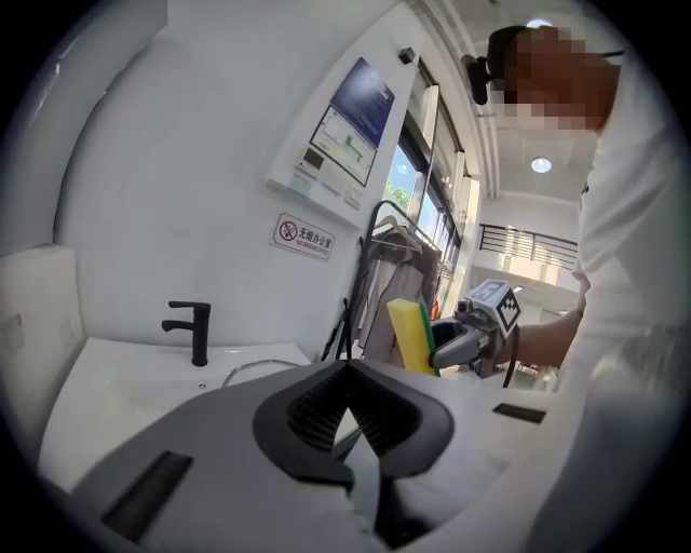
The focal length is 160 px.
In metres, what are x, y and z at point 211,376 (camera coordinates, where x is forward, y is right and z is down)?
(0.319, -0.363, 0.265)

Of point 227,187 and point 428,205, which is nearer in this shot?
point 227,187

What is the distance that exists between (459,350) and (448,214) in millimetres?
2998

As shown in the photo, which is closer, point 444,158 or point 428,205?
point 428,205

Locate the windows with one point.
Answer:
[429, 199]

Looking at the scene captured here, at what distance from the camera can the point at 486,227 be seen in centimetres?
405.3

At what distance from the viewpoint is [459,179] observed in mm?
2908

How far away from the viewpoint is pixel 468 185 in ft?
11.726

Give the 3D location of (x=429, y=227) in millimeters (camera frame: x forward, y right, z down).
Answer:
(2185, 1207, -738)

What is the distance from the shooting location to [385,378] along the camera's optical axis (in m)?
0.080

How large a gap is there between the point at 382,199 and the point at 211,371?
3.204ft

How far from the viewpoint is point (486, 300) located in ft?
0.723

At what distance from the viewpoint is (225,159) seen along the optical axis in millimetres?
342

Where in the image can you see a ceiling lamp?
(541,165)

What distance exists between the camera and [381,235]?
36.01 inches

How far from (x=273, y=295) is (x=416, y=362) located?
1.655 ft

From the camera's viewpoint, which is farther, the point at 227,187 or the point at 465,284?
the point at 465,284

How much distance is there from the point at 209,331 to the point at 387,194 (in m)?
1.581

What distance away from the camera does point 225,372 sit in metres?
0.356
